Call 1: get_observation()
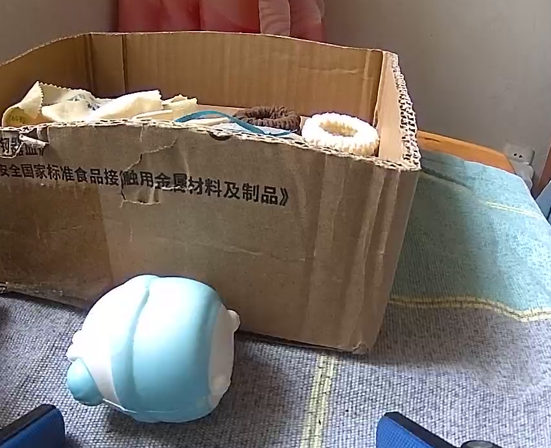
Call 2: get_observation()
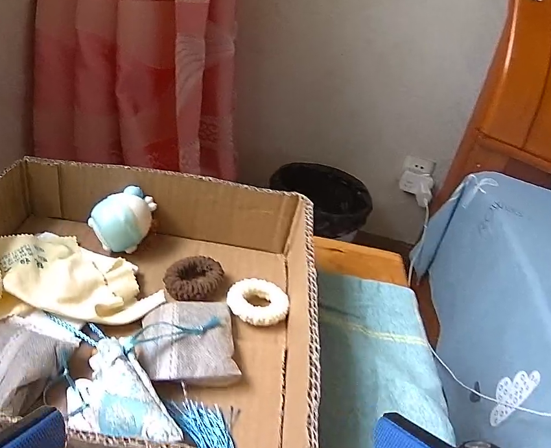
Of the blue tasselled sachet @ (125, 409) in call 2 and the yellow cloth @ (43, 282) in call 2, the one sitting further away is the yellow cloth.
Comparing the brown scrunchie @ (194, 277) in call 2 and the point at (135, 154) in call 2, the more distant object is the point at (135, 154) in call 2.
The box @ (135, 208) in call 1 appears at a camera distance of 6.2 inches.
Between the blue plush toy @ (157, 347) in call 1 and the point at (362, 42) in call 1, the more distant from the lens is the point at (362, 42) in call 1.
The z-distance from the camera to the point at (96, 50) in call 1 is 15.0 inches.
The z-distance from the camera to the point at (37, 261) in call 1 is 7.0 inches.
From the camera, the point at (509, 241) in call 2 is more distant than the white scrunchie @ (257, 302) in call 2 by 19.4 inches.
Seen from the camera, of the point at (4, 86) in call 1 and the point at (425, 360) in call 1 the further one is the point at (4, 86) in call 1.
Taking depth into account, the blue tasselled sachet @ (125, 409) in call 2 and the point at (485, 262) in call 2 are 33.8 inches apart.
